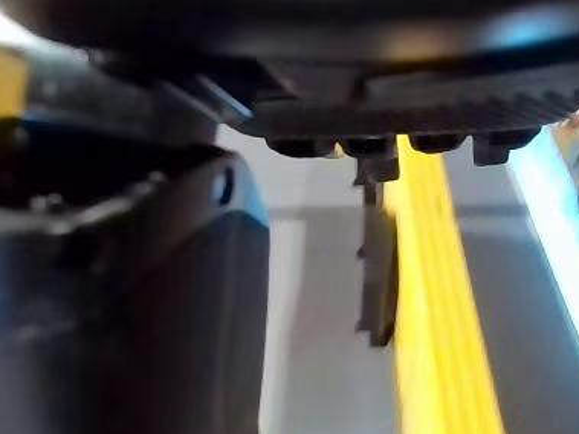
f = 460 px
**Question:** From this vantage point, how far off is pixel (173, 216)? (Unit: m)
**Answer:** Maybe 0.060 m.

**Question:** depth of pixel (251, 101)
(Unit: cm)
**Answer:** Its depth is about 7.0 cm.

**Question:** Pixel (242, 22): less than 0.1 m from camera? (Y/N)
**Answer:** Y

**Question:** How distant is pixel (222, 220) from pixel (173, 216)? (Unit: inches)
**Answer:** Estimated: 0.5 in.

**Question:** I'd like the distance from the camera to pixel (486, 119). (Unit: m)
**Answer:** It's about 0.067 m away.

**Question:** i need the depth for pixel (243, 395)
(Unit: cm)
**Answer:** Around 8.0 cm.

